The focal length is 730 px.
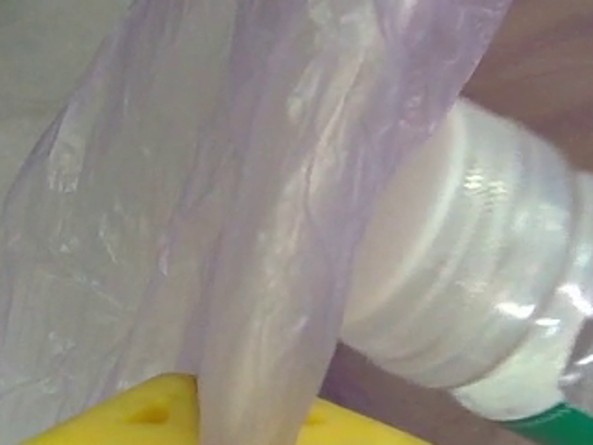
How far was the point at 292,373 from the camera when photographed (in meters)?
0.072

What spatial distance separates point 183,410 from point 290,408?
0.015 meters

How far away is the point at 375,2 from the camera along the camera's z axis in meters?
0.078

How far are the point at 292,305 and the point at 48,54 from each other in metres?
0.316

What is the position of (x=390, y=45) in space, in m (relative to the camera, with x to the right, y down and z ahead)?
(0.010, -0.019, 0.078)

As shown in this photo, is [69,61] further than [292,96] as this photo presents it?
Yes

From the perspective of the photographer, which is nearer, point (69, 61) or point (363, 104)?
point (363, 104)

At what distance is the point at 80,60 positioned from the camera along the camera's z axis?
0.355 m

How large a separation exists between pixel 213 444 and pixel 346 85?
3.8 centimetres

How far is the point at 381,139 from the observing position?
78 millimetres

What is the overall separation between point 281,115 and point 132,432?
36 millimetres

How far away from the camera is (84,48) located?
0.356m

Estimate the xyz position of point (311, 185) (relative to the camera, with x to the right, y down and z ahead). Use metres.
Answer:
(0.001, -0.004, 0.074)

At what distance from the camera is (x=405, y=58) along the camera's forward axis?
80 millimetres

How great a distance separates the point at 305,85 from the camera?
77 millimetres

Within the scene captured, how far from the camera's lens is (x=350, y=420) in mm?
80

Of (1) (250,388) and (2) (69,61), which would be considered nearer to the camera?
(1) (250,388)
